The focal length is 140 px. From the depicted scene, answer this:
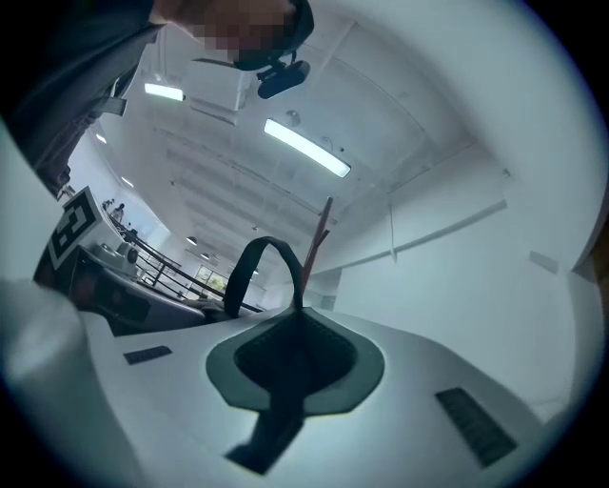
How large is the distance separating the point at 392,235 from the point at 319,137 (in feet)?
5.668

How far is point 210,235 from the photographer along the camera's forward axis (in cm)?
538.0

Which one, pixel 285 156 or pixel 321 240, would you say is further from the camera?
pixel 285 156

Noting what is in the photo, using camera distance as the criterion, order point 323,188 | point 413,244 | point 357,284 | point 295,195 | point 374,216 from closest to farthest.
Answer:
point 413,244 → point 357,284 → point 374,216 → point 323,188 → point 295,195

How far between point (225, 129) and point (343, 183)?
256.4 centimetres

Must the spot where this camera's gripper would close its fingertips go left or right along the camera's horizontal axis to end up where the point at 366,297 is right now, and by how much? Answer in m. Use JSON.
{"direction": "right", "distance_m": 0.838}

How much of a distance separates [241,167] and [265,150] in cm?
83.5

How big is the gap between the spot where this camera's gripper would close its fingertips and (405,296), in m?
1.606

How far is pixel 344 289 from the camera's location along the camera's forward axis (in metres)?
2.149

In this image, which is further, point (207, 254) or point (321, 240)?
point (207, 254)

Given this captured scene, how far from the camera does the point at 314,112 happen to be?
5.156 ft

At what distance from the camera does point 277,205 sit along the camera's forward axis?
3.743 meters

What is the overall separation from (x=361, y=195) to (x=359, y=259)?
1.245 meters

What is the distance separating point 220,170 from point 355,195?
3.301 m

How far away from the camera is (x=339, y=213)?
323.4 centimetres

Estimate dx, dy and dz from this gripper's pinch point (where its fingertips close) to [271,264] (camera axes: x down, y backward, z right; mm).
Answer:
(891, -5367, -1146)

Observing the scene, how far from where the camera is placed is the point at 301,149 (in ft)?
5.494

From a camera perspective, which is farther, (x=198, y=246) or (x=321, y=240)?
(x=198, y=246)

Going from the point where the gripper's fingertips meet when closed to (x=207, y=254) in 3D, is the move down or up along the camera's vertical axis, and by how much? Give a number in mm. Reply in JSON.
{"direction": "down", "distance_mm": 564}

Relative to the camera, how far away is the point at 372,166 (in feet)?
6.417

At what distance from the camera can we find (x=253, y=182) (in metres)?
3.291

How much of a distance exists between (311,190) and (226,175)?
225.1cm

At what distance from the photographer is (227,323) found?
7.3cm

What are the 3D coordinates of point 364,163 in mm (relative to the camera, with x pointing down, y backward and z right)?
(-1182, -1968, 980)

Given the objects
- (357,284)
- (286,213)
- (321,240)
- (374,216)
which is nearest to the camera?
(321,240)

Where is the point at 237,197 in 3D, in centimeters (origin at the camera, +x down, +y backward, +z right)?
(-120.8, -383.6, -182.6)

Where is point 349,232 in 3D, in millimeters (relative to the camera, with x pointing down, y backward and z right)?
(-158, -2750, 950)
